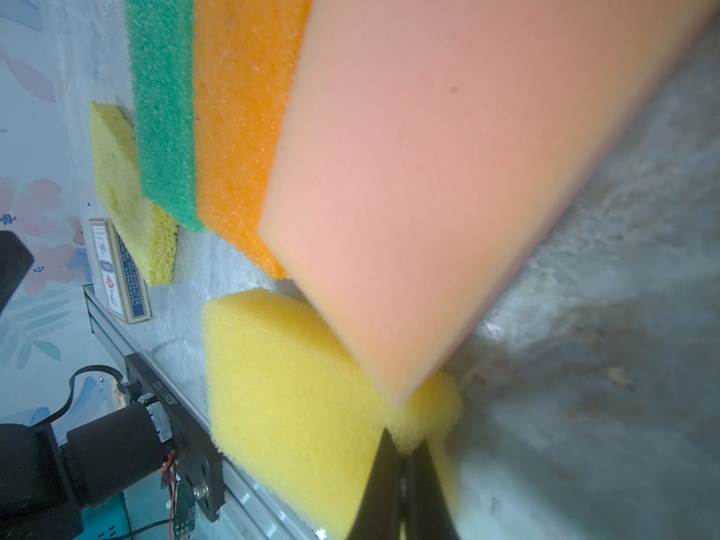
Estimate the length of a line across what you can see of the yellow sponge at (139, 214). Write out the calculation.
True size: about 13.8 cm
Edges: (90, 108), (170, 282)
Size in the image = sqrt((170 - 90)^2 + (282 - 108)^2) = 192 px
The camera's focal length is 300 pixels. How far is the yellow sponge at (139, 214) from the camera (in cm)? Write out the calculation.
Distance from the camera = focal length * true size / size in the image = 300 * 13.8 / 192 = 21.6 cm
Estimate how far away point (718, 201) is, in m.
0.059
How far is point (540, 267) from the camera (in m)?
0.080
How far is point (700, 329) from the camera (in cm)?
6.3
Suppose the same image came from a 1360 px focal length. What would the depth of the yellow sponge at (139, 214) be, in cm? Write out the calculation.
Distance from the camera = focal length * true size / size in the image = 1360 * 13.8 / 192 = 97.8 cm
